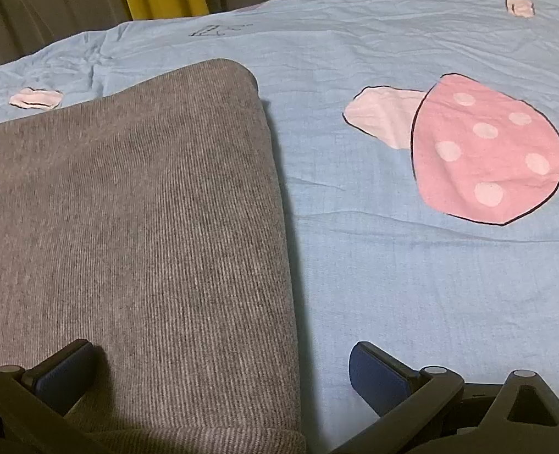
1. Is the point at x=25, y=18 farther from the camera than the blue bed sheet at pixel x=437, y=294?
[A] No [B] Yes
B
